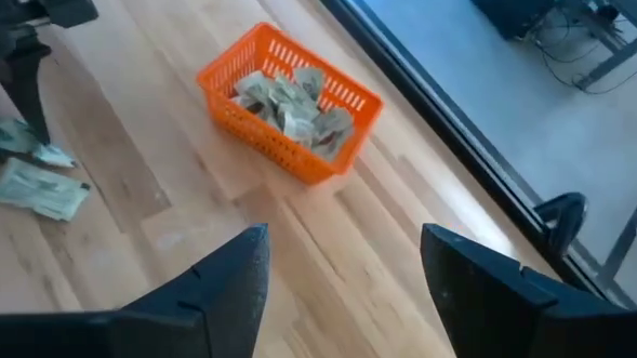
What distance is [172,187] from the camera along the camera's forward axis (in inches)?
11.87

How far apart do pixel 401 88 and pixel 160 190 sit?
322mm

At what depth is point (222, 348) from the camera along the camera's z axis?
68mm

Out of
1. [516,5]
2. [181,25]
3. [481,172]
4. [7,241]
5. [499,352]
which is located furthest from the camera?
[516,5]

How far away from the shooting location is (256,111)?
0.345 m

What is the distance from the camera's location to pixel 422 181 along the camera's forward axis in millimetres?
404

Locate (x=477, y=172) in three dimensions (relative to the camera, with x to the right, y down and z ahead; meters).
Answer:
(0.195, -0.008, 0.432)

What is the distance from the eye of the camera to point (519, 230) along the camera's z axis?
0.418m

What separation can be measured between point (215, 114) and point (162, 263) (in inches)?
5.58

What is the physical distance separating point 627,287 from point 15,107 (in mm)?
2274

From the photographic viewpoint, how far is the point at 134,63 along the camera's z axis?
0.347m

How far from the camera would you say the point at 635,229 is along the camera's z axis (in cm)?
189.1

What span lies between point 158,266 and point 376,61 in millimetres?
365

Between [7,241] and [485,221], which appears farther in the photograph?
[485,221]

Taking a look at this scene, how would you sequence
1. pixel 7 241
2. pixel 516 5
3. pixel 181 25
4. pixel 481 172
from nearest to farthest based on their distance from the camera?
1. pixel 7 241
2. pixel 181 25
3. pixel 481 172
4. pixel 516 5

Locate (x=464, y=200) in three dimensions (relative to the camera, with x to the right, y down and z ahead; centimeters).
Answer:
(17.0, 2.5, 41.1)

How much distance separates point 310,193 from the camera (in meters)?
0.346

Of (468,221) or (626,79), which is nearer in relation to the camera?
(468,221)

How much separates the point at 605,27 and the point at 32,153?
2706 millimetres

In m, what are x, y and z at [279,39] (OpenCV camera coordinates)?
(-0.040, -0.142, 0.355)

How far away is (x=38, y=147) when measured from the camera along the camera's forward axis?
27.5 cm

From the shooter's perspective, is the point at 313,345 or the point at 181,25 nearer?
the point at 313,345

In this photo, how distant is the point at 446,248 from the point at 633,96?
3408mm
